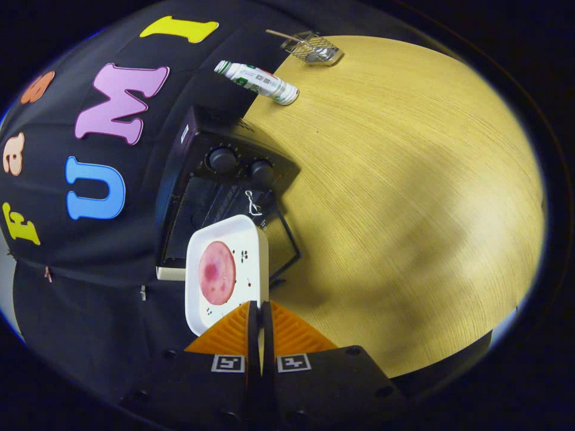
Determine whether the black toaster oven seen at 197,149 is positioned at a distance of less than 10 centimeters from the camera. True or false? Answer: false
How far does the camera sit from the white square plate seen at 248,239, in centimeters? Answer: 17.1 centimeters
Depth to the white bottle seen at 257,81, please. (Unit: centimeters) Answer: 30.1 centimeters
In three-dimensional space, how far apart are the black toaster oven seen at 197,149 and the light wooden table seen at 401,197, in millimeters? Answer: 255 millimeters
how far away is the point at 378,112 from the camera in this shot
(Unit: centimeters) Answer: 23.0 centimeters
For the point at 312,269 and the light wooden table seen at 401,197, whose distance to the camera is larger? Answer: the point at 312,269
